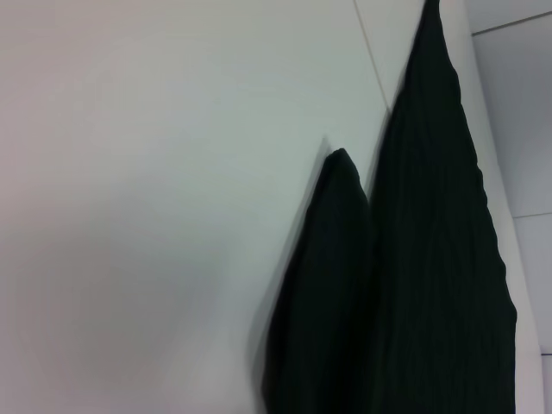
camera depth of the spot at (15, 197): 11 cm
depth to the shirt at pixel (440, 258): 45 cm
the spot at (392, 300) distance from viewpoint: 30 cm
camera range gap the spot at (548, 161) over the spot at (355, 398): 70 cm
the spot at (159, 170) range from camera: 15 cm
